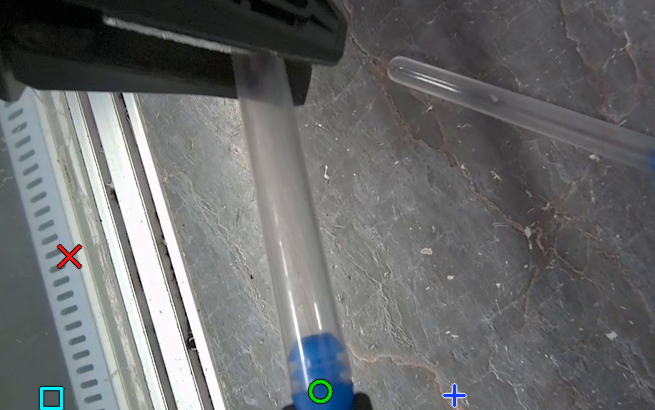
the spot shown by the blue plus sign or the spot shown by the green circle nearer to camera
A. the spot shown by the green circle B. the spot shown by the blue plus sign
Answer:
A. the spot shown by the green circle
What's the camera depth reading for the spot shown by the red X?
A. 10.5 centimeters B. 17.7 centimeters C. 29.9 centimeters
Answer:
C. 29.9 centimeters
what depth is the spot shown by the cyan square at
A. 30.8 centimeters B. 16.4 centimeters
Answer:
A. 30.8 centimeters
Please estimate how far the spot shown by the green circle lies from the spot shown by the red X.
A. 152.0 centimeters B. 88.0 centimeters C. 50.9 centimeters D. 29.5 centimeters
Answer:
D. 29.5 centimeters
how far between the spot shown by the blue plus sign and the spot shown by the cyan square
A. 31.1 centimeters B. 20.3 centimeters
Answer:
A. 31.1 centimeters
